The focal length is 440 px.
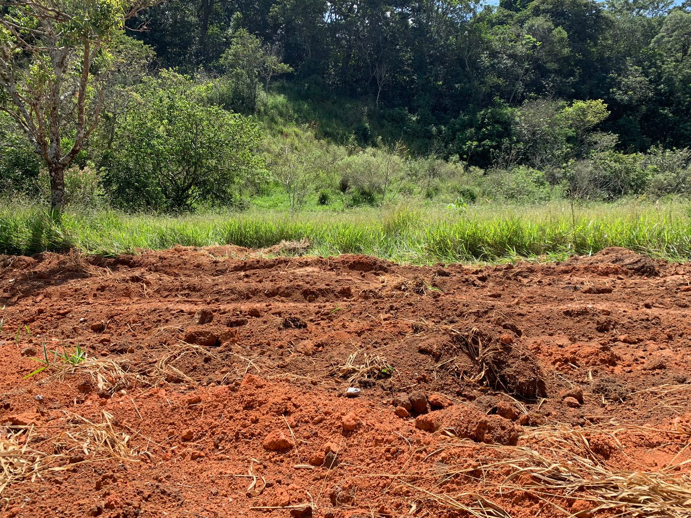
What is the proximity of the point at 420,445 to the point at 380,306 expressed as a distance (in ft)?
5.27

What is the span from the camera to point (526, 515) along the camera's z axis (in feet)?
5.65

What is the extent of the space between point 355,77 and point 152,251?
34079 mm

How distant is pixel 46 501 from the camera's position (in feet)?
5.94

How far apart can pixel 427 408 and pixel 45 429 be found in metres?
1.95

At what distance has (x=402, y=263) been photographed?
526 centimetres

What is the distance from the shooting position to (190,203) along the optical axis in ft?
45.4

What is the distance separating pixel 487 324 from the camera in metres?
2.93

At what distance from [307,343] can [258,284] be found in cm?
136

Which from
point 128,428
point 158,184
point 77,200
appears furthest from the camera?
point 158,184

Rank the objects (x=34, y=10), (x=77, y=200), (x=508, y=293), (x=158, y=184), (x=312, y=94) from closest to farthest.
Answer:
(x=508, y=293) < (x=34, y=10) < (x=77, y=200) < (x=158, y=184) < (x=312, y=94)

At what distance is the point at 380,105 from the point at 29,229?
1245 inches

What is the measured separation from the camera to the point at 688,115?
3175 centimetres

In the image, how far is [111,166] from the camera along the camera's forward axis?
42.1 feet

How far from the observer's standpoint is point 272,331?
323 centimetres

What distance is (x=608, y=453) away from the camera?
199 cm

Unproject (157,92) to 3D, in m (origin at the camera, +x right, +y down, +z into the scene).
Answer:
(-5.99, -5.29, 14.09)

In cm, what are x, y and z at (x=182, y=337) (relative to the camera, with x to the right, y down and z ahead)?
(-115, 56, 314)

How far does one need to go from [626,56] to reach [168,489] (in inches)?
1724

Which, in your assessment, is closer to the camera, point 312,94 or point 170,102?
point 170,102

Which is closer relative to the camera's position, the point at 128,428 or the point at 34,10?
the point at 128,428

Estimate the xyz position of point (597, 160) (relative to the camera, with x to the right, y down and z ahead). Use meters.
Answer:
(12.05, -4.71, 21.20)

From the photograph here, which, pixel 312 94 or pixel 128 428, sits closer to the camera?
pixel 128 428
